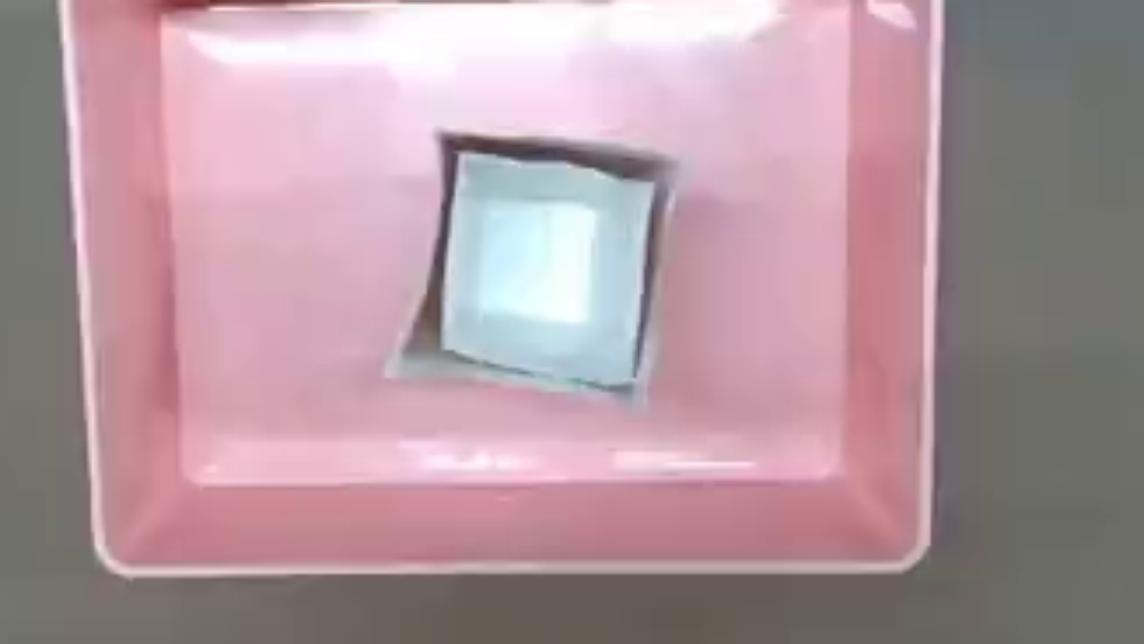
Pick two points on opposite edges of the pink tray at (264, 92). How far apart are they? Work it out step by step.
True size ≈ 32.1 cm
Edge pixels: (80, 251), (933, 246)
Size in the image = √((933 - 80)² + (251 - 246)²) = 853 px
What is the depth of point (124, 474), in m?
0.551
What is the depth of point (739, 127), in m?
0.589
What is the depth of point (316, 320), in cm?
61.1
